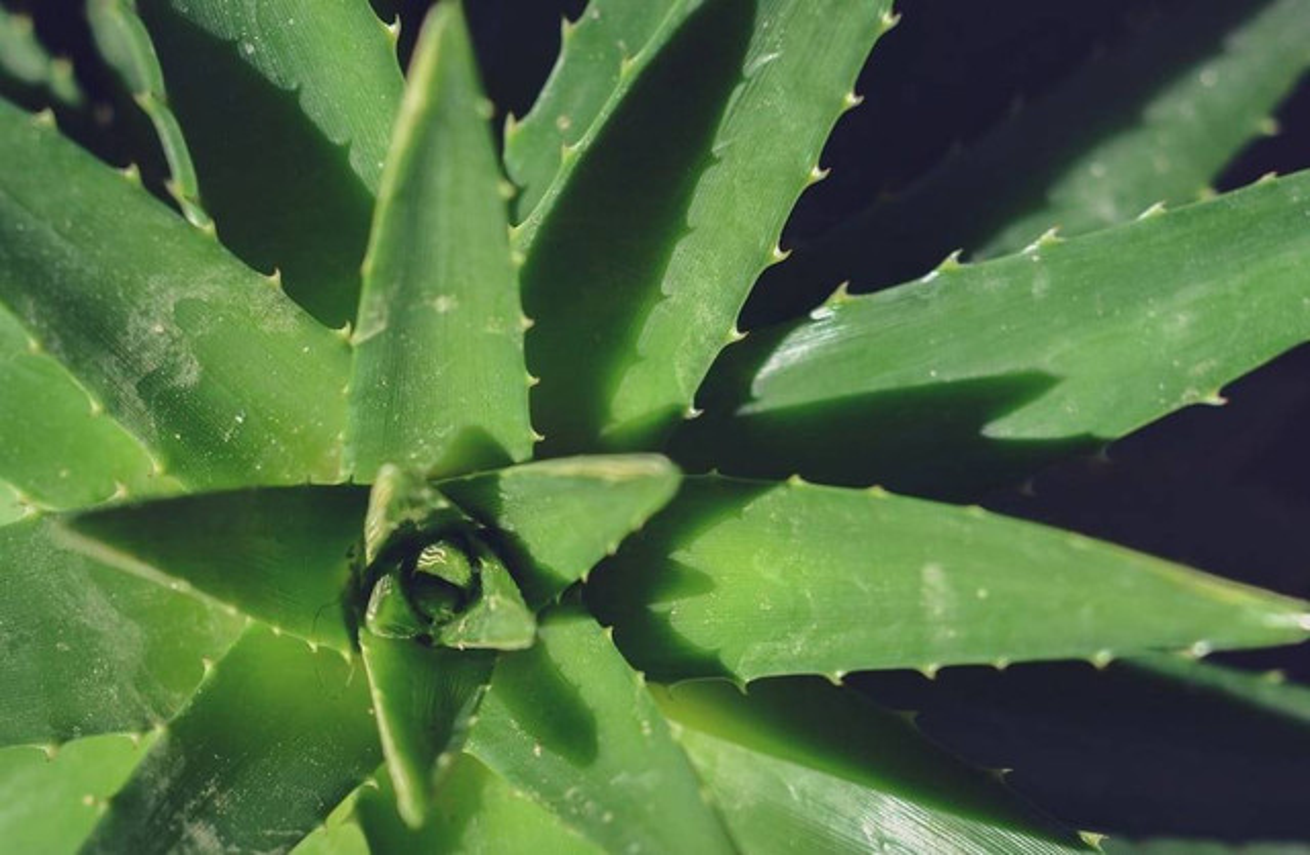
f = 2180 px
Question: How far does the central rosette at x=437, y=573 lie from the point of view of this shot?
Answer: 54.9cm

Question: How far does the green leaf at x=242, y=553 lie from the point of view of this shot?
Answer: 52.3cm

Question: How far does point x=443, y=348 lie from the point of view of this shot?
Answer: 53.1cm

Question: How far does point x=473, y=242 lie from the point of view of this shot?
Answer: 50.5cm

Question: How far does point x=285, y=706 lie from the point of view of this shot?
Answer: 56.5cm

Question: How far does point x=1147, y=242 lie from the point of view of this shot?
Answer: 61.8cm

